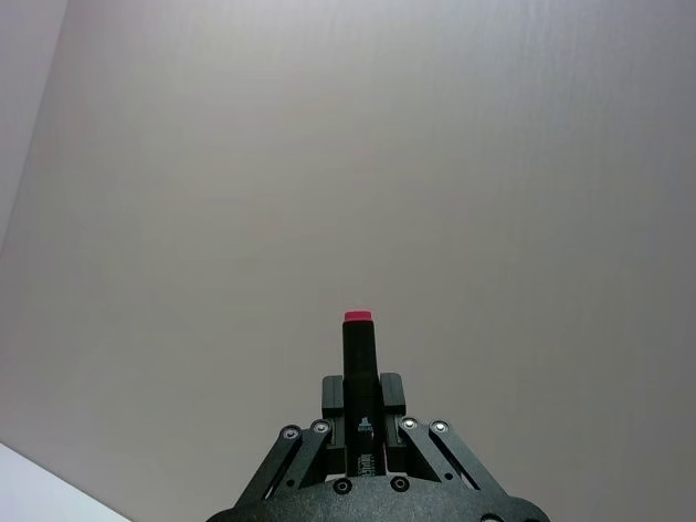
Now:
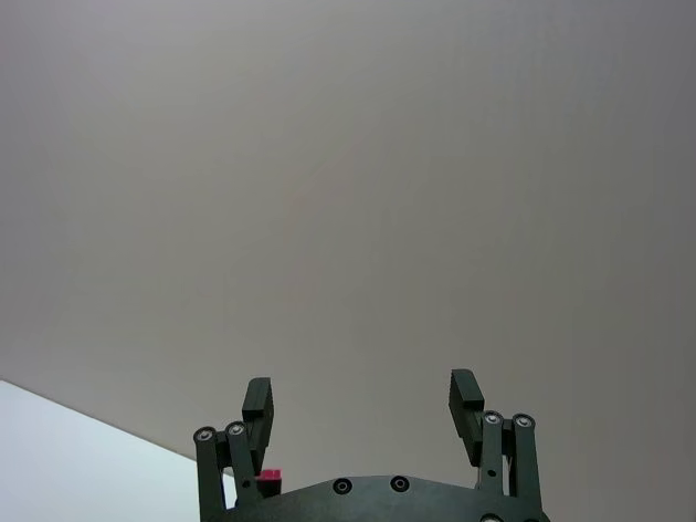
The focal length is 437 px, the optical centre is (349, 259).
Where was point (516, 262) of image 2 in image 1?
[569, 371]
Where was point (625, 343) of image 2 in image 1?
[693, 474]
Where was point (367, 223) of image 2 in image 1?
[413, 316]
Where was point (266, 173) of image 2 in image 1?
[315, 256]
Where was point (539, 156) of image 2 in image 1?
[594, 268]
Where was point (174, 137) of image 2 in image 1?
[227, 213]
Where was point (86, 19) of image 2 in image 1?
[164, 103]
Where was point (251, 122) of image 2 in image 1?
[306, 207]
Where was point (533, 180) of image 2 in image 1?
[587, 291]
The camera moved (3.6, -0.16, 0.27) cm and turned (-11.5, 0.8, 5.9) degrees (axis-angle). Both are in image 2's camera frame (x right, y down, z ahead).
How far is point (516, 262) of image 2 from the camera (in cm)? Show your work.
Match in image 1: (569, 371)
Lens distortion: small
Without the rotation = (569, 371) rotated by (11.5, -0.8, -5.9) degrees = (562, 259)
Parallax in x = 562 − 516 = 46 px
Pixels from centre = 562 − 349 = 213 px
Depth = (focal length × move right − pixels from centre × move ahead) ÷ parallax = (437 × 3.6 − 213 × 0.27) ÷ 46 = (1573.2 − 57.51) ÷ 46 = 1515.69 ÷ 46 = 32.9 cm
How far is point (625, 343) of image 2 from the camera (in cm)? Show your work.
Match in image 1: (693, 474)
Lens distortion: small
Without the rotation = (693, 474) rotated by (11.5, -0.8, -5.9) degrees = (676, 340)
Parallax in x = 676 − 625 = 51 px
Pixels from centre = 676 − 349 = 327 px
Depth = (focal length × move right − pixels from centre × move ahead) ÷ parallax = (437 × 3.6 − 327 × 0.27) ÷ 51 = (1573.2 − 88.29) ÷ 51 = 1484.91 ÷ 51 = 29.1 cm
